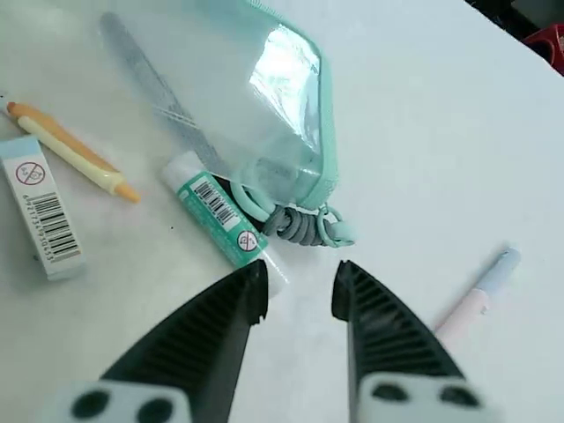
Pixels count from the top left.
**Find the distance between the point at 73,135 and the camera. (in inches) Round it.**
8

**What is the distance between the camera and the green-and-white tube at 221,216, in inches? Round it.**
7

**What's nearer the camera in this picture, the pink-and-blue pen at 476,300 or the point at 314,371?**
point at 314,371

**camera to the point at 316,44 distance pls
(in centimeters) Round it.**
29

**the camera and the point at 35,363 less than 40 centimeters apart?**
Yes.

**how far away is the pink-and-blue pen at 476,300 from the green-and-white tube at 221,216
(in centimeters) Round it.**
18

